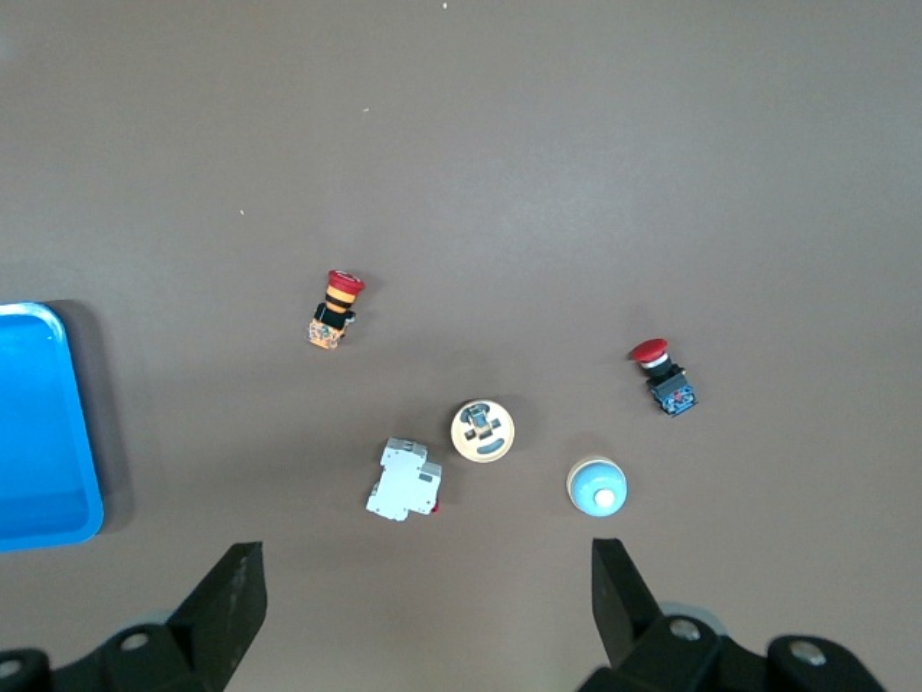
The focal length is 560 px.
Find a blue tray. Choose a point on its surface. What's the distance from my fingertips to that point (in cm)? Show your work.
Where the fingertips would meet: pixel (427, 551), depth ~ 16.4 cm
Blue tray: pixel (49, 486), depth ~ 61.8 cm
Forward = object depth - fingertip depth = 61.8 - 16.4 = 45.4 cm
Right of the fingertips ~ -45.4 cm
Down from the fingertips ~ 9.5 cm
Straight-line distance = sqrt(forward**2 + right**2 + down**2) = sqrt(45.4**2 + (-45.4)**2 + 9.5**2) = 64.9 cm
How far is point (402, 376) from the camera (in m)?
0.607
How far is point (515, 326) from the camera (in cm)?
60.0
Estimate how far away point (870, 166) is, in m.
0.573
